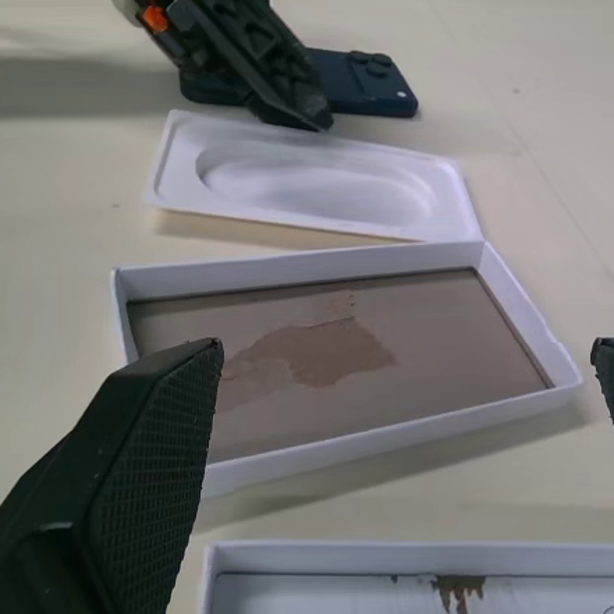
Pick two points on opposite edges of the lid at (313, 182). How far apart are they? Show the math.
Physical span ≈ 16.6 cm
Endpoints: (158, 157), (472, 209)
Span in pixels = √((472 − 158)² + (209 − 157)²) = 318 px
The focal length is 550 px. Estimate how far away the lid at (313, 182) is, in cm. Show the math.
Distance = focal length × physical span / span in pixels = 550 × 16.6 / 318 = 28.7 cm
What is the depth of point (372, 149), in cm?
32.5
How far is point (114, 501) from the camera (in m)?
0.061
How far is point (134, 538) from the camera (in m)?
0.065
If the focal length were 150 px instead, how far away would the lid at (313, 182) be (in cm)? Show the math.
Distance = focal length × physical span / span in pixels = 150 × 16.6 / 318 = 7.8 cm
